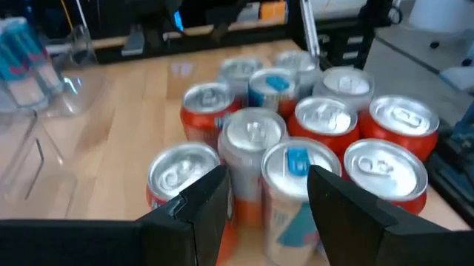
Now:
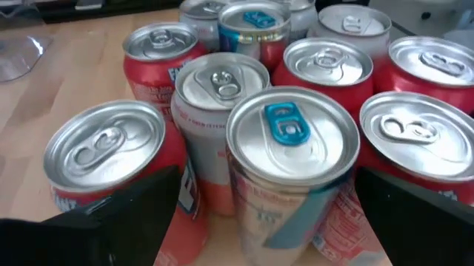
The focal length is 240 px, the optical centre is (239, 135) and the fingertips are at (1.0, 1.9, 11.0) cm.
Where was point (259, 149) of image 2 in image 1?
[281, 177]
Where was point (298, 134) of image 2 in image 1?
[304, 168]
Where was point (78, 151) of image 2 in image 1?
[167, 174]
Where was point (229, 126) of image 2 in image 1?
[263, 162]
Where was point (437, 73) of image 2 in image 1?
[402, 125]
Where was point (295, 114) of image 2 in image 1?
[304, 156]
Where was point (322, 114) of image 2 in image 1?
[319, 156]
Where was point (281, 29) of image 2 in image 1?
[293, 90]
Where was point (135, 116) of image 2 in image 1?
[199, 153]
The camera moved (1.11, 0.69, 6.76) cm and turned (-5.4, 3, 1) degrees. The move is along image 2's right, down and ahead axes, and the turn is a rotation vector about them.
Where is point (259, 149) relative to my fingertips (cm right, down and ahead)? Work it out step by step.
In image 1: (281, 177)
Lens distortion: small
With the camera's turn undone = (281, 177) rotated by (5.4, -3, -1) degrees = (268, 153)
Disparity in x = 268 - 259 = 9 px, too small to triangulate
Estimated depth ≈ 9.1 cm
Right of the camera = (x - centre x) × depth / focal length = (259 - 239) × 9.1 / 240 = 0.8 cm
Down from the camera = (y - centre y) × depth / focal length = (149 - 135) × 9.1 / 240 = 0.5 cm
From the fingertips = (right, down, depth) - fingertips = (0.8, 0.5, 9.1) - (1.0, 1.9, 11.0) = (-0.2, -1.4, -1.9) cm
Between the fingers? no
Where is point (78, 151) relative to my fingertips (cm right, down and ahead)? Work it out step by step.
In image 1: (167, 174)
Lens distortion: small
With the camera's turn undone = (167, 174) rotated by (5.4, -3, -1) degrees = (154, 153)
Disparity in x = 154 - 78 = 76 px
Pixels from centre = 154 - 239 = -85 px
Depth = (focal length × move right - pixels from centre × move ahead) / disparity = (240 × 1.11 - (-85) × 6.76) / 76 = (266.4 - (-574.6)) / 76 = 841 / 76 = 11.1 cm
Right of the camera = (x - centre x) × depth / focal length = (78 - 239) × 11.1 / 240 = -7.4 cm
Down from the camera = (y - centre y) × depth / focal length = (151 - 135) × 11.1 / 240 = 0.7 cm
From the fingertips = (right, down, depth) - fingertips = (-7.4, 0.7, 11.1) - (1.0, 1.9, 11.0) = (-8.4, -1.2, 0.1) cm
Between the fingers? no
